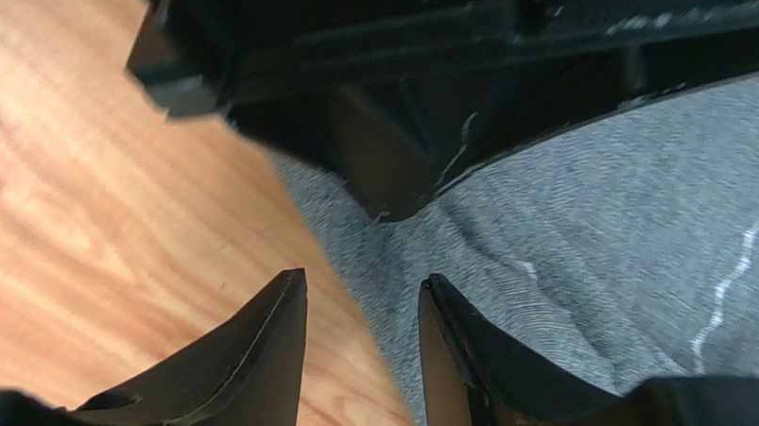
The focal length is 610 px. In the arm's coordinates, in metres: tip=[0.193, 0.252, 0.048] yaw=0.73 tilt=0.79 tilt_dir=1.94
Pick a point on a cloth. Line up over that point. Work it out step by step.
Cloth: at (615, 237)
Spot straight below the gripper: (320, 260)
Gap right in the image ~ 0.107 m
Gap up in the image ~ 0.000 m
Image right, in the arm's axes = (cos(yaw), sin(yaw)) = (cos(0.73), sin(0.73)) = (0.745, 0.667)
Image up, in the arm's axes = (-sin(yaw), cos(yaw)) = (-0.667, 0.745)
Move = gap right * image right + gap up * image up = 0.107 * (0.745, 0.667) + 0.000 * (-0.667, 0.745) = (0.080, 0.071) m
Target = tip + move = (0.193, 0.252) + (0.080, 0.071) = (0.273, 0.323) m
Distance to move = sqrt(0.080**2 + 0.071**2) = 0.107 m
Lined up before the move (within 0.02 m)? 0.107 >= 0.02, so no
